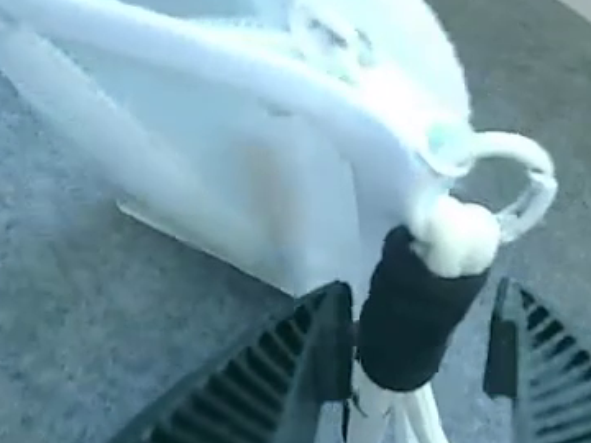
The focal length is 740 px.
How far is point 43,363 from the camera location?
0.859 ft

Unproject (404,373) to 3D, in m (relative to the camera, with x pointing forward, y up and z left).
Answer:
(0.132, -0.027, -0.019)

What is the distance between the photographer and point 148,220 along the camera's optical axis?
306 millimetres

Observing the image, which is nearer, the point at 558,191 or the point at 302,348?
the point at 302,348

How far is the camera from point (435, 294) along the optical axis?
0.393 feet

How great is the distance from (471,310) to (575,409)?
20.1cm

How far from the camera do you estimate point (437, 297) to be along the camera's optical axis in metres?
0.120

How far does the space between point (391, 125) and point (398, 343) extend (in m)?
0.038

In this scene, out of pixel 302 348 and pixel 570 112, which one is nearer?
pixel 302 348

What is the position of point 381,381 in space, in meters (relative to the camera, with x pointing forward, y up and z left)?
(0.134, -0.028, -0.015)

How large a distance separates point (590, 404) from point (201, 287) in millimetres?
206

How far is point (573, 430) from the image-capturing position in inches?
3.62

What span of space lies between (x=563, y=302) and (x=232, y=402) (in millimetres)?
230

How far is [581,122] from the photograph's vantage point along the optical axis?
1.260 ft

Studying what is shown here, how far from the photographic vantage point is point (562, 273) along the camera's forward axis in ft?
1.019

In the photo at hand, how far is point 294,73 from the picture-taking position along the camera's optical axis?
118mm

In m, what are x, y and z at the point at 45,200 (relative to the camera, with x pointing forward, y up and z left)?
(0.308, 0.009, 0.096)

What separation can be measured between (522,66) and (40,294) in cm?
28.1

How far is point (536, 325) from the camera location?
11.5 centimetres

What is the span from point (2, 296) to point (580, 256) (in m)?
0.229
